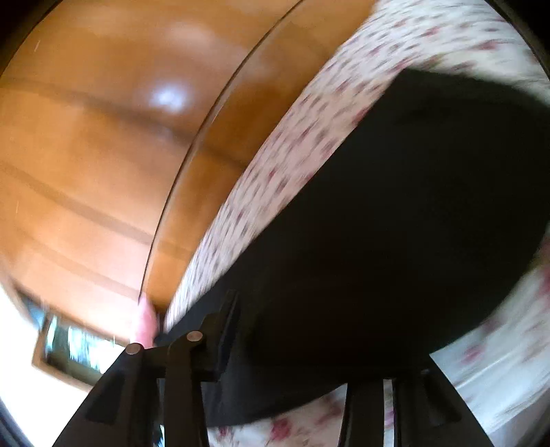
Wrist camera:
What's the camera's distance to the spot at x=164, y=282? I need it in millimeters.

~789 mm

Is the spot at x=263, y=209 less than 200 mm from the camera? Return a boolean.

false

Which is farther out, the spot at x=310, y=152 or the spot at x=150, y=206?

the spot at x=150, y=206

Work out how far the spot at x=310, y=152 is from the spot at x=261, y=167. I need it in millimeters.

~156 mm

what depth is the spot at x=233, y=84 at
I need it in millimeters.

~391 mm

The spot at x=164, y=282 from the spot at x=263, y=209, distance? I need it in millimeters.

~709 mm

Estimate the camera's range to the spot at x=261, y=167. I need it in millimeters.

~377 mm

